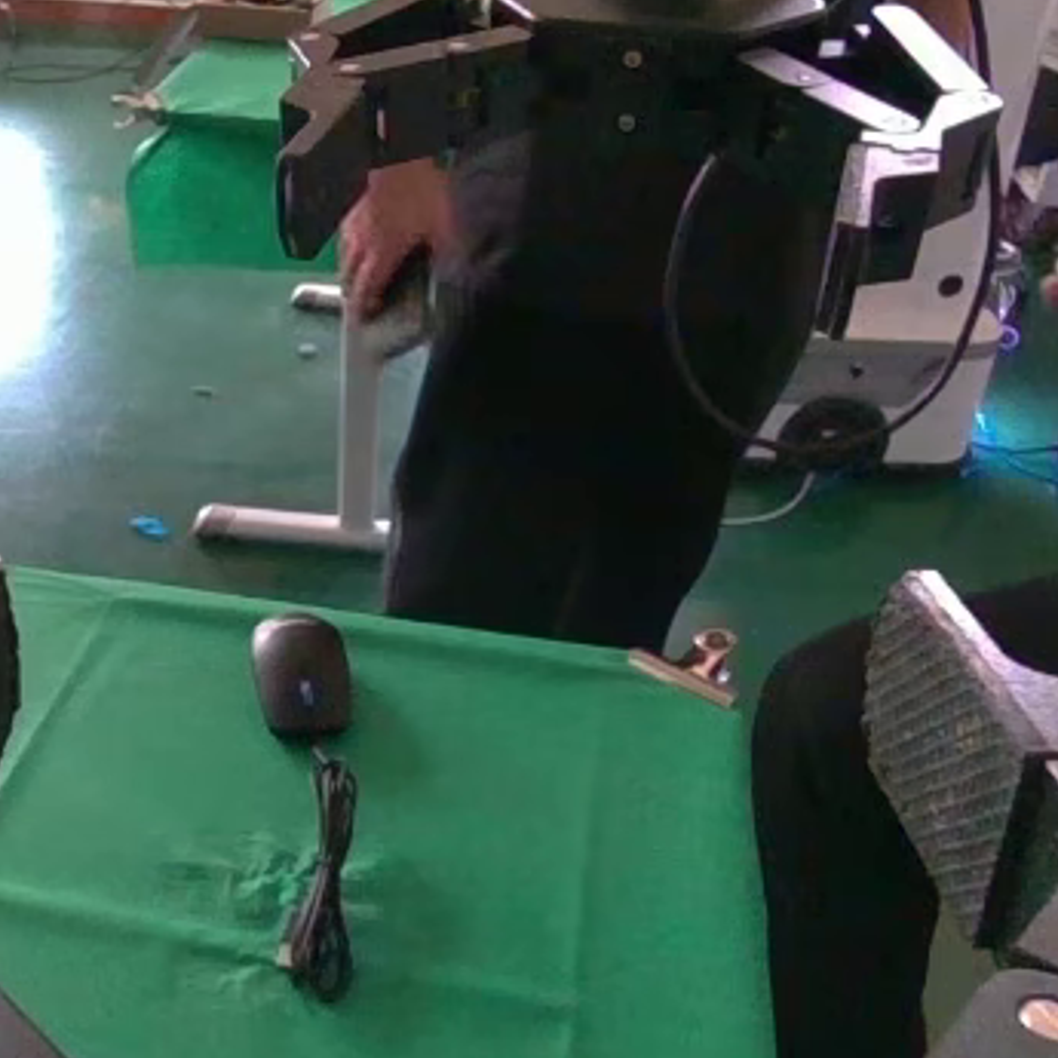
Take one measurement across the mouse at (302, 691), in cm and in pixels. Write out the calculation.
Physical size: about 8.4 cm
Opposite edges: (302, 614), (302, 743)
Size in pixels = 743 - 614 = 129 px
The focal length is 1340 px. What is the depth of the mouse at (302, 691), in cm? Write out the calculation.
Distance = focal length * physical size / size in pixels = 1340 * 8.4 / 129 = 87.3 cm
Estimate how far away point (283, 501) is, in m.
2.375
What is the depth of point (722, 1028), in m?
0.655
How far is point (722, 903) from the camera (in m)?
0.722
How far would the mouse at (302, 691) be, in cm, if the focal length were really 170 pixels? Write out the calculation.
Distance = focal length * physical size / size in pixels = 170 * 8.4 / 129 = 11.1 cm
